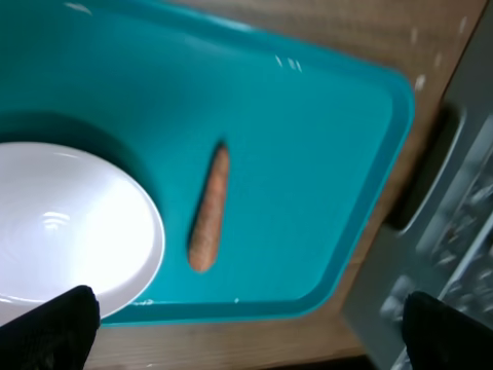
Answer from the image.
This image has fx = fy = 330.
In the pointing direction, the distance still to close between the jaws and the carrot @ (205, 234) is 0.18m.
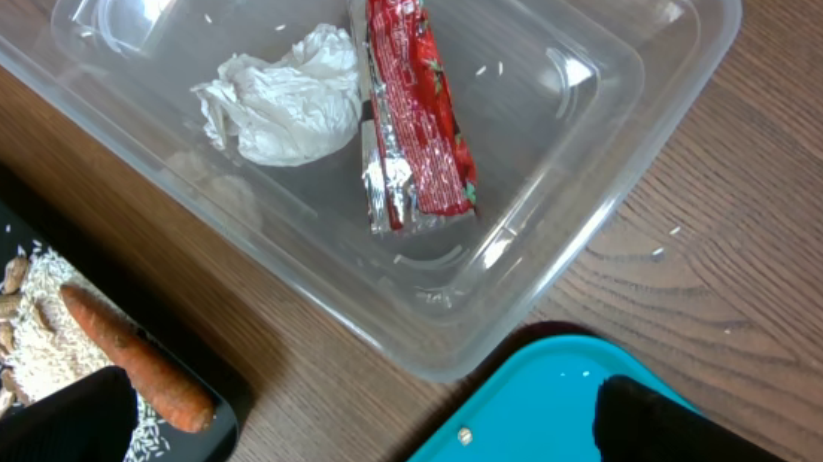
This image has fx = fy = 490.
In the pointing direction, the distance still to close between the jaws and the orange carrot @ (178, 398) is 0.14m.
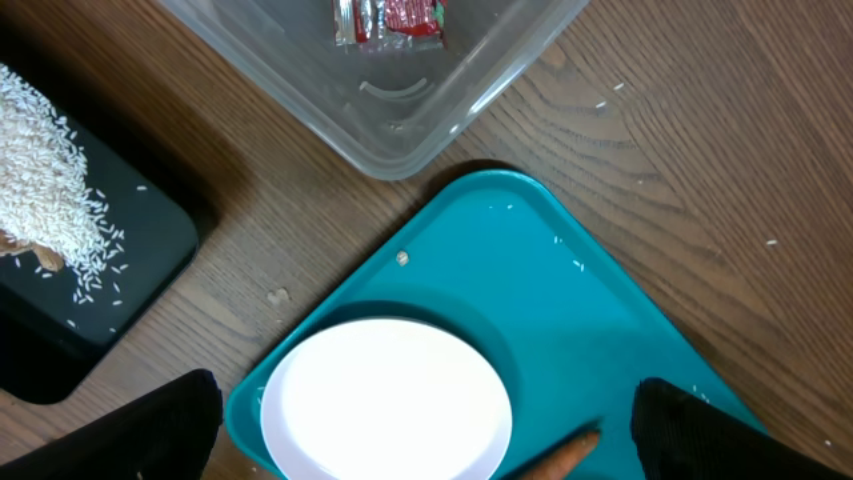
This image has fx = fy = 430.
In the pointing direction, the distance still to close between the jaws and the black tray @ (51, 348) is 0.18m.
